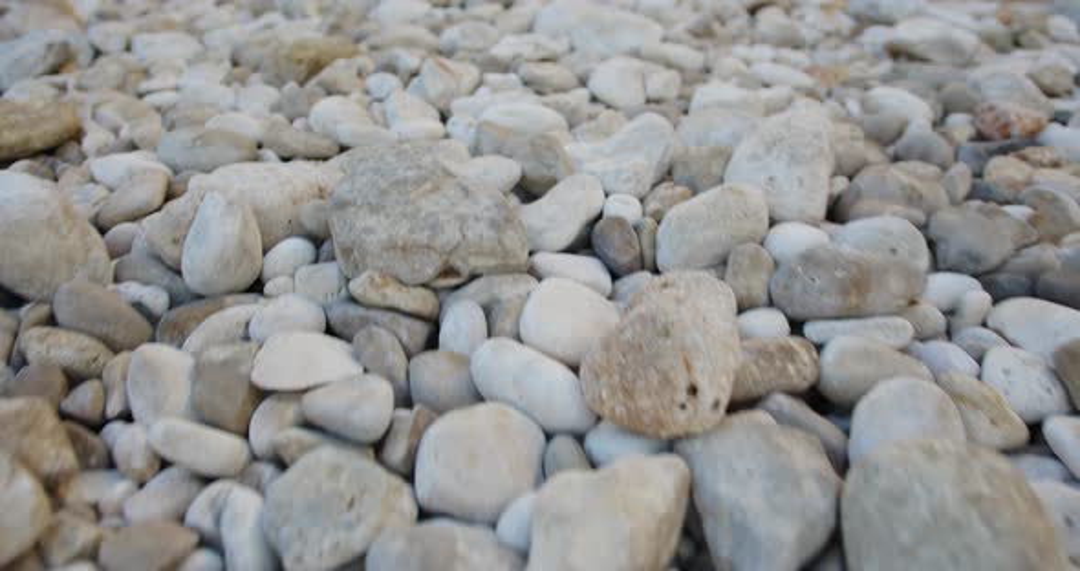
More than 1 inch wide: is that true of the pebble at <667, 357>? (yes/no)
yes
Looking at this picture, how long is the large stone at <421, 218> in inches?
3.6 inches
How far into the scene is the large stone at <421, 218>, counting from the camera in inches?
15.8 inches
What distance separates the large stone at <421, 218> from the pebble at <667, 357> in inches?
5.4 inches
